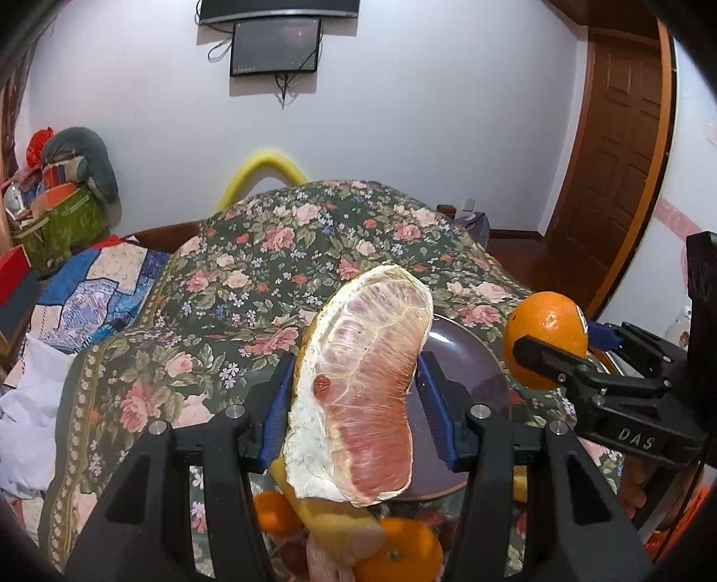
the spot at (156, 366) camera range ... 22.0 cm.
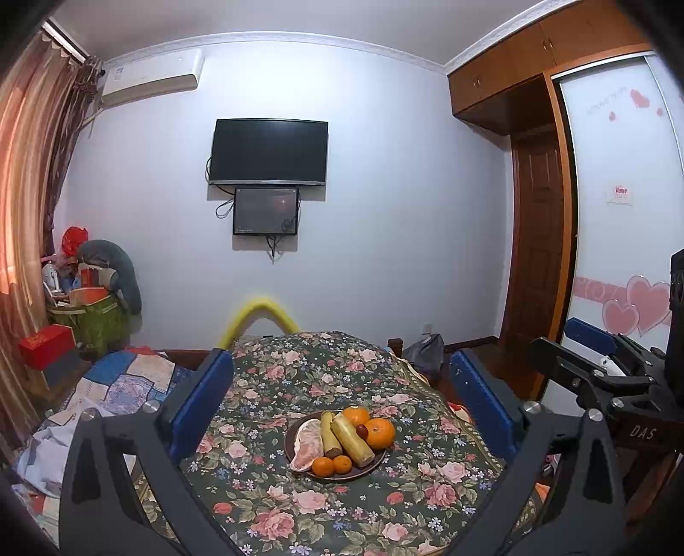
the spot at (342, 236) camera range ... 171.7 cm.
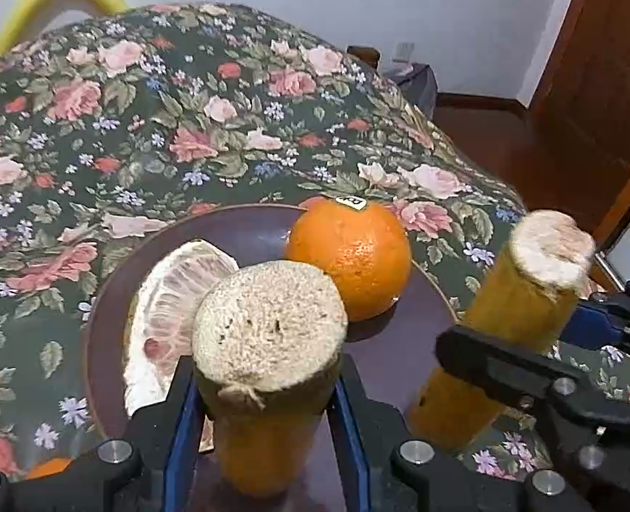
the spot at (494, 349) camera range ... 12.9 cm.
